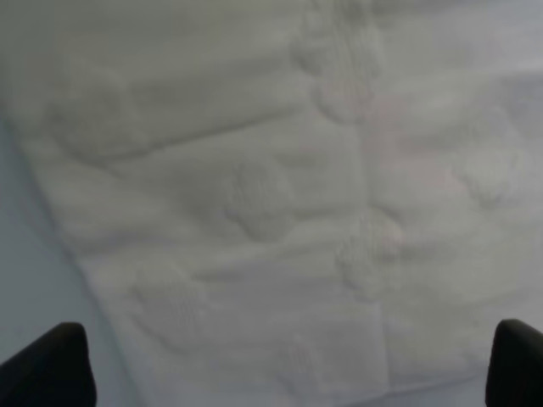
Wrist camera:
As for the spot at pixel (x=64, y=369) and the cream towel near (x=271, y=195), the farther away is the cream towel near (x=271, y=195).
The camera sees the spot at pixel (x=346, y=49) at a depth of 6.7in.
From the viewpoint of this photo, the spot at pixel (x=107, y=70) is 6.6in away.
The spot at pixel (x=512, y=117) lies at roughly 7.5in from the camera.
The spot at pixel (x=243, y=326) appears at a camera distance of 8.8in.
